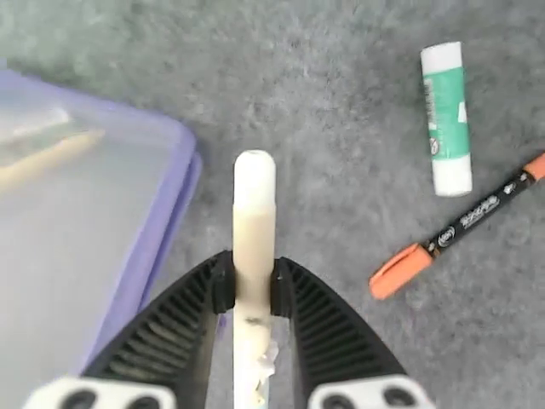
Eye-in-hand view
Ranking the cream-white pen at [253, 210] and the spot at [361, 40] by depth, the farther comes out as the spot at [361, 40].
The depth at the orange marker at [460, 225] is 9.3 inches.
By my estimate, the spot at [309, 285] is 4.6 inches from the camera.
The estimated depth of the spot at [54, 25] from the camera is 8.5 inches.
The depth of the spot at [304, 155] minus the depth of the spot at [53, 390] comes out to 6.4 inches.
